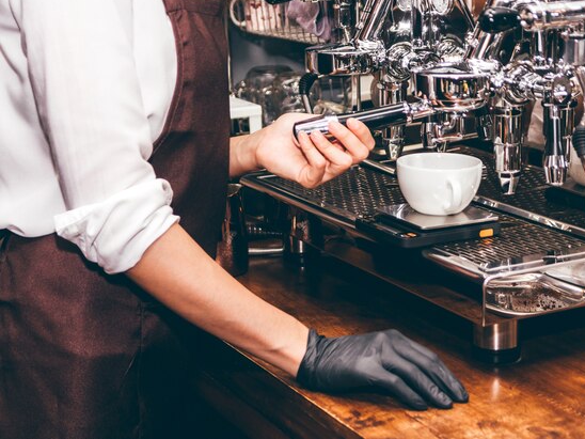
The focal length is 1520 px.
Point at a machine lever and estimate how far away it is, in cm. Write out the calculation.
Pixel: (362, 116)
Edge pixels: (293, 127), (409, 112)
Size in pixels = √((409 − 293)² + (127 − 112)²) = 117 px
Real size ≈ 14.4 cm
Distance = focal length × real size ÷ size in pixels = 1520 × 14.4 ÷ 117 = 187.1 cm
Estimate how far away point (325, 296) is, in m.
2.046
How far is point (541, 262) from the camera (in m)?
1.757
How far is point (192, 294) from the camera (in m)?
1.685
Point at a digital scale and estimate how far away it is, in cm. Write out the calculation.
Pixel: (427, 225)
Edge pixels: (356, 226), (500, 225)
Size in pixels = √((500 − 356)² + (226 − 225)²) = 144 px
Real size ≈ 17.7 cm
Distance = focal length × real size ÷ size in pixels = 1520 × 17.7 ÷ 144 = 186.8 cm
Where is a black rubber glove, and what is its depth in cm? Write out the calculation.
Pixel: (380, 367)
Edge pixels: (305, 355), (463, 387)
Size in pixels = √((463 − 305)² + (387 − 355)²) = 161 px
Real size ≈ 18.2 cm
Distance = focal length × real size ÷ size in pixels = 1520 × 18.2 ÷ 161 = 171.8 cm
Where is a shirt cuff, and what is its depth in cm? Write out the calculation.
Pixel: (120, 224)
Edge pixels: (74, 242), (171, 201)
Size in pixels = √((171 − 74)² + (242 − 201)²) = 105 px
Real size ≈ 11.3 cm
Distance = focal length × real size ÷ size in pixels = 1520 × 11.3 ÷ 105 = 163.6 cm
